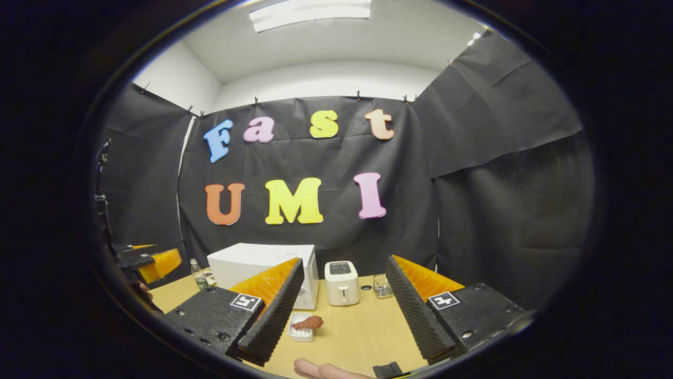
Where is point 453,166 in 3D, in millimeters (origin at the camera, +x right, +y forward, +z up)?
(662, 792, 178)

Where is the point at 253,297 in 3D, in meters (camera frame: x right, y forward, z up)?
(-0.049, 0.069, -0.068)

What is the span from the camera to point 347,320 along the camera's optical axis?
439 mm

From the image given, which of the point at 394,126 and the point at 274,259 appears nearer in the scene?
the point at 274,259

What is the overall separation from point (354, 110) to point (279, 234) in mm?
1142

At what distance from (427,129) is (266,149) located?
3.766ft

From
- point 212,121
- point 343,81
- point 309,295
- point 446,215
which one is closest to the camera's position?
point 309,295

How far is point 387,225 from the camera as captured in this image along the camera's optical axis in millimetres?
998

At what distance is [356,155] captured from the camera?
3.483ft

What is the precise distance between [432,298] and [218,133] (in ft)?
5.026

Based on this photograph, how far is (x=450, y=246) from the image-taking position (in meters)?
0.801

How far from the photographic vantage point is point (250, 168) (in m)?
1.022

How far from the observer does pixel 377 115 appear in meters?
1.129

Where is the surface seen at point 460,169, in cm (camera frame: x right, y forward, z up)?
(67.1, 74.1, 15.1)

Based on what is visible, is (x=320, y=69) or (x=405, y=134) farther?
(x=320, y=69)

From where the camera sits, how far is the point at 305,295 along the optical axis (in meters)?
0.497

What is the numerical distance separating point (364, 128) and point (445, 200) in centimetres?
77.5

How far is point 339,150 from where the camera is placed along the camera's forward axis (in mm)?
1093

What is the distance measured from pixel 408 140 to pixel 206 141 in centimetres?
160.4

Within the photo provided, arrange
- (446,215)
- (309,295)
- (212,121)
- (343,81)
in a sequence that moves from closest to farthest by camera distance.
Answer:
(309,295), (446,215), (212,121), (343,81)

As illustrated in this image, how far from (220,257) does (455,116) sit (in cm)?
143.4

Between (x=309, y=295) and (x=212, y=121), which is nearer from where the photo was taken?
(x=309, y=295)

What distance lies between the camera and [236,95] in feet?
3.770
